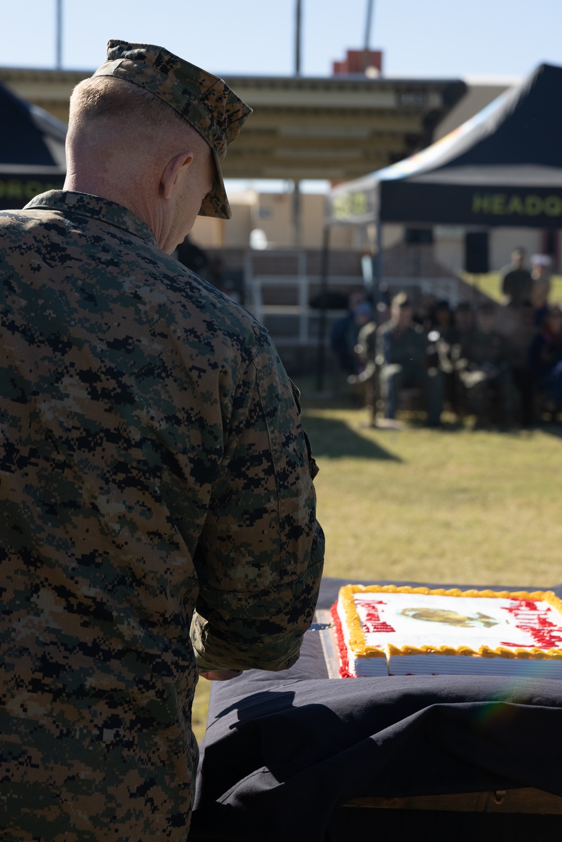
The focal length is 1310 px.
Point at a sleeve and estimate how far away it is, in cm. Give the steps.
Position in the image: (259, 532)
Endpoints: (244, 668), (272, 347)
Size in the image = √((272 - 244)² + (668 - 347)²) = 322 px
Physical size ≈ 47.7 cm
Depth = focal length · physical size / size in the image = 1310 · 47.7 / 322 = 194.1 cm
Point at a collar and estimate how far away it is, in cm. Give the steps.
Position in the image: (95, 210)
Endpoints: (35, 197), (153, 232)
Size in the image = √((153 - 35)² + (232 - 197)²) = 123 px
Physical size ≈ 18.1 cm
Depth = focal length · physical size / size in the image = 1310 · 18.1 / 123 = 192.8 cm
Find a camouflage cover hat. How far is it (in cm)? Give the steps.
Position in the image: (186, 101)
Endpoints: (117, 40), (232, 214)
Size in the image = √((232 - 117)² + (214 - 40)²) = 209 px
Physical size ≈ 31.3 cm
Depth = focal length · physical size / size in the image = 1310 · 31.3 / 209 = 196.2 cm
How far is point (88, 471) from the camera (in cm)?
183.1
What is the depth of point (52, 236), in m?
1.89
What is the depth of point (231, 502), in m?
1.92
